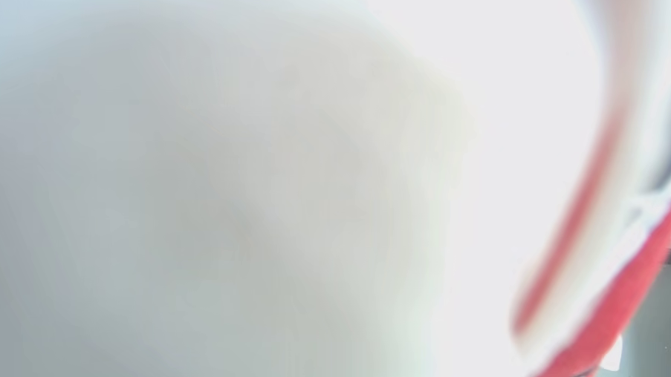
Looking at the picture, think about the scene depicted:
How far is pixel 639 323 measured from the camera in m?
0.475

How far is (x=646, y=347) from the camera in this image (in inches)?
17.62

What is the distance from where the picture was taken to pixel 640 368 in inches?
16.99

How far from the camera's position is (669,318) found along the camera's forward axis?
1.519 ft
